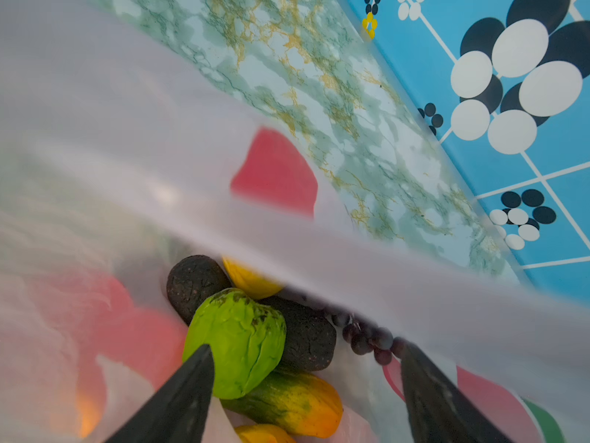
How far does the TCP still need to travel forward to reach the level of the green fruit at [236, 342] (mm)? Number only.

55

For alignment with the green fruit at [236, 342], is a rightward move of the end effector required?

no

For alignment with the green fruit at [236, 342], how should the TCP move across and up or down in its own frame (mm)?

left: 46 and down: 62

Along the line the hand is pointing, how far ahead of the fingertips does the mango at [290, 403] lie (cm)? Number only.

5.4

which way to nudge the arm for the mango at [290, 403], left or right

left

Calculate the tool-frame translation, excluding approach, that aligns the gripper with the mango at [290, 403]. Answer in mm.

left: 10 and down: 128

